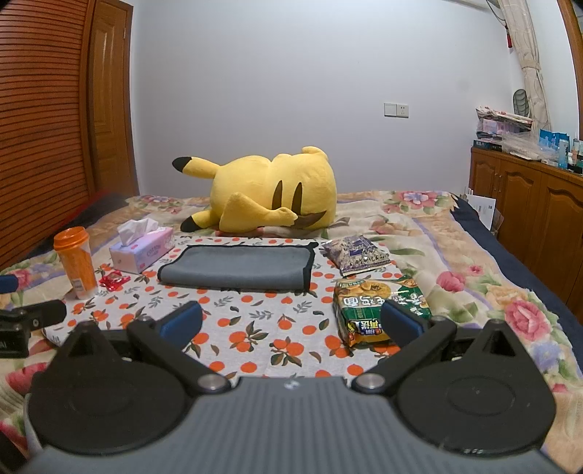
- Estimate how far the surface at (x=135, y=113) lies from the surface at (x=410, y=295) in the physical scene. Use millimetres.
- It comes to 2271 mm.
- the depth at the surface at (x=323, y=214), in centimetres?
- It's 76.7 cm away.
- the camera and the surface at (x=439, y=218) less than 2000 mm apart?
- yep
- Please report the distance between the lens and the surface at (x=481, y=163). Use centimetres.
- It's about 145.3 cm away.
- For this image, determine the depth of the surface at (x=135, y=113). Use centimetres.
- About 174.0 cm from the camera.
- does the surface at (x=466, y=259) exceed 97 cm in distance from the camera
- nope
